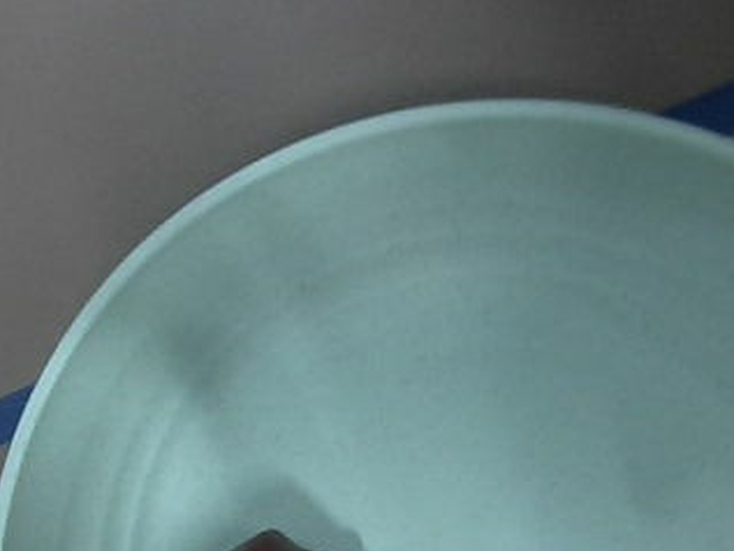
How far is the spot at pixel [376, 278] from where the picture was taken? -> 21.9 centimeters.
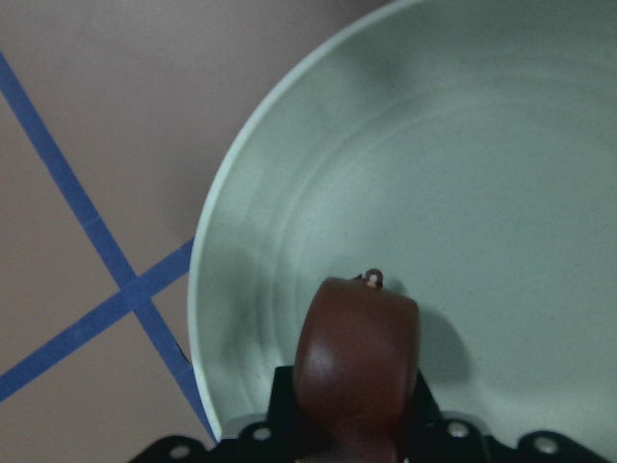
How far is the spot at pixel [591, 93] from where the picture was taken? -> 13.5 centimeters.
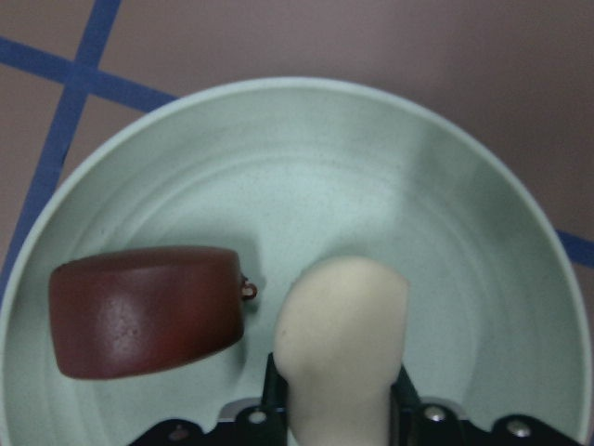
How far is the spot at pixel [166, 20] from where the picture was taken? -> 16.7 centimeters.
